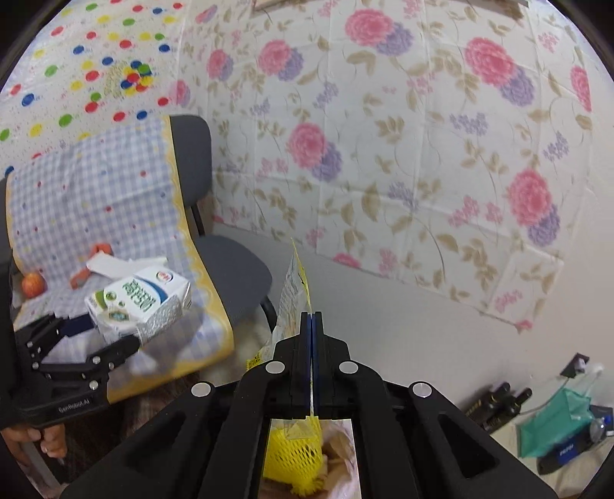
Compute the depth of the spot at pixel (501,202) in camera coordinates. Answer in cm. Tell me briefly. The spot at pixel (501,202) appears at a camera distance of 32.8 cm.
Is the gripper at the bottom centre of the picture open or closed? The gripper is closed.
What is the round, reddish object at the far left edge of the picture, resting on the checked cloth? It appears to be an apple.
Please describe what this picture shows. A black gripper is in the foreground of a room with a chair draped in a checked cloth, a second robotic gripper holding a small carton, and patterned fabric hanging on the wall.
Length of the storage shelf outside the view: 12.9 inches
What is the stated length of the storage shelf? 12.9 inches
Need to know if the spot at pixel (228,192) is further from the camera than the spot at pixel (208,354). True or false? True
